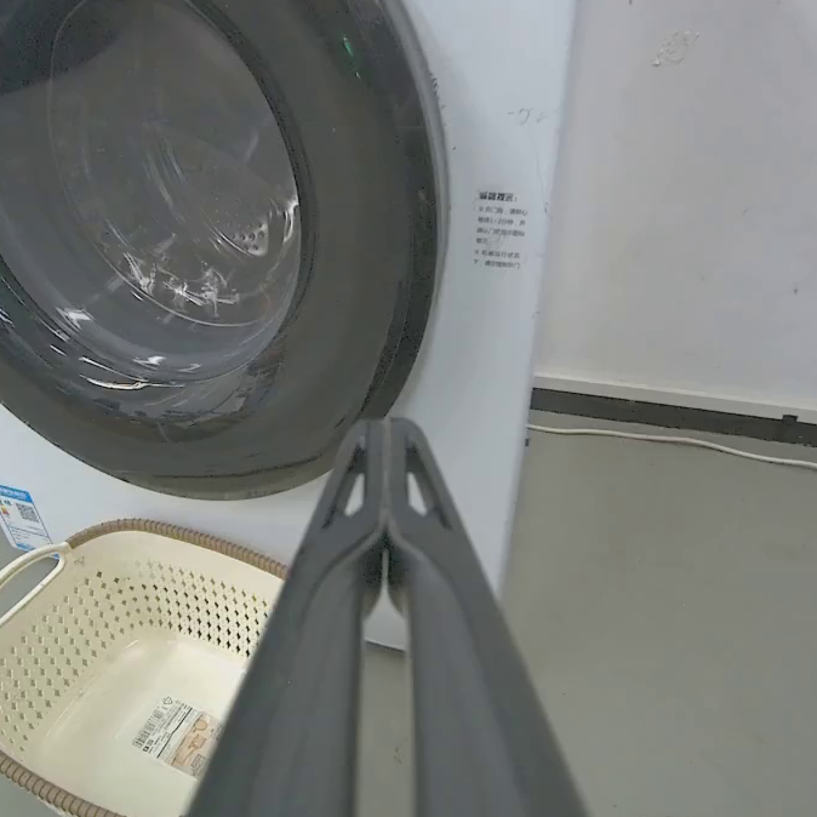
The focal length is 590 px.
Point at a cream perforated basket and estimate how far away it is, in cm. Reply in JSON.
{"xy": [86, 687], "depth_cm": 62.1}
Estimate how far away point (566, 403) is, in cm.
101.1
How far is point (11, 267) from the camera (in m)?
0.517
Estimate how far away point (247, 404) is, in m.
0.461
